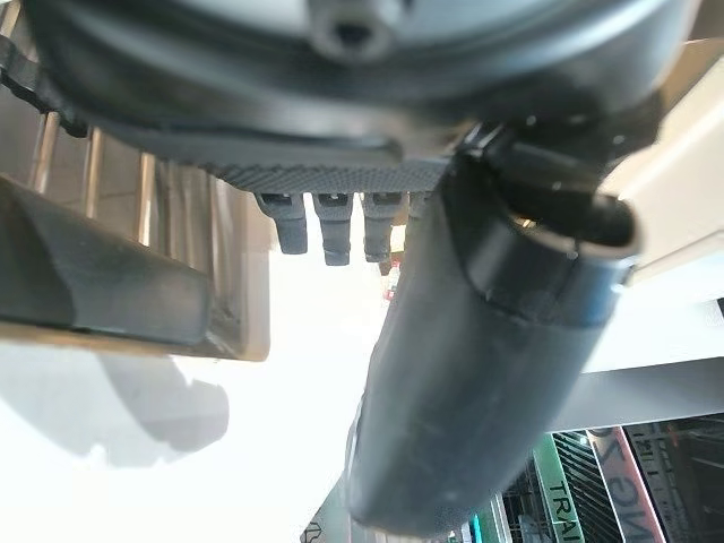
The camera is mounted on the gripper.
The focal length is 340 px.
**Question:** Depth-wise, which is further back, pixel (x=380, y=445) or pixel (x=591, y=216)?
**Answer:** pixel (x=380, y=445)

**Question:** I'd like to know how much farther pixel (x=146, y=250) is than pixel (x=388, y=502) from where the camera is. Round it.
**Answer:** ~2 inches

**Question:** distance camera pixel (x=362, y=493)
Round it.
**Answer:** ~3 inches

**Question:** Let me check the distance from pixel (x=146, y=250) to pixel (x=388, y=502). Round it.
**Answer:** ~5 inches

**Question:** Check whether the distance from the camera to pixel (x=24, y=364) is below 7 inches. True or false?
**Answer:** true

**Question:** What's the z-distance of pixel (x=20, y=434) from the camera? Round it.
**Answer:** ~3 inches

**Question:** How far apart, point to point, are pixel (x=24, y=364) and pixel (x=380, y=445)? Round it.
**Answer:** ~3 inches

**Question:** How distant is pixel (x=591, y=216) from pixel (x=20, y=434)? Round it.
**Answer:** ~5 inches

